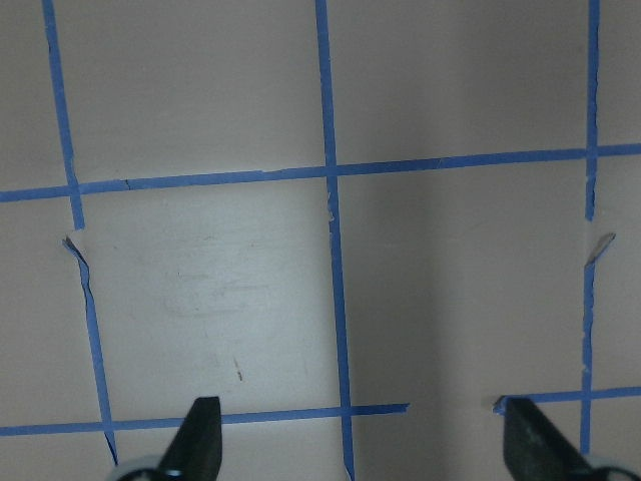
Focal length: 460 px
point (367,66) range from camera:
41.7 cm
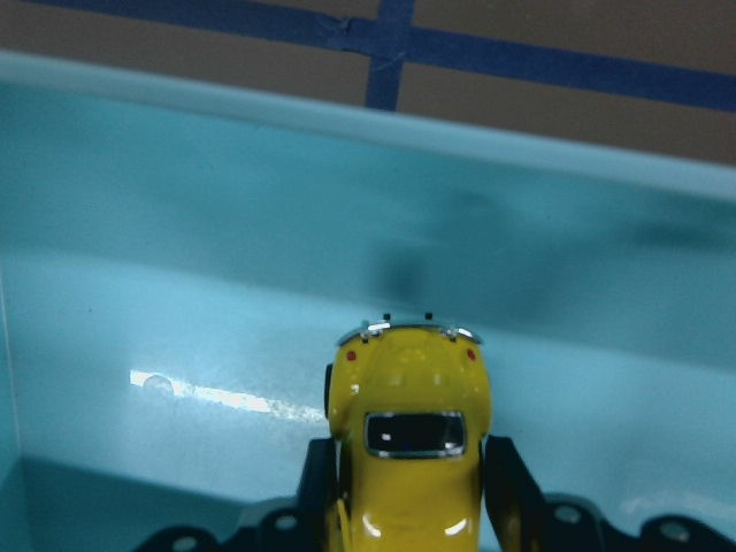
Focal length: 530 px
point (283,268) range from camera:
18.7 cm
